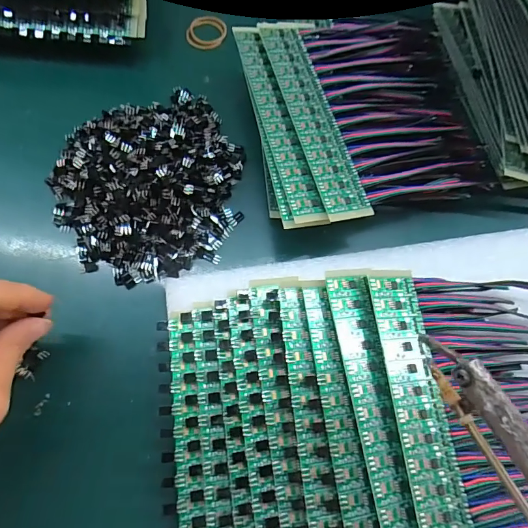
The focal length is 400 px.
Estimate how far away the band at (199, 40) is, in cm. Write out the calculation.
Endpoints: (185, 32), (227, 32)
Real size ≈ 3.6 cm
Apparent size = 227 - 185 = 42 px
Distance = focal length * real size / apparent size = 400 * 3.6 / 42 = 34.3 cm
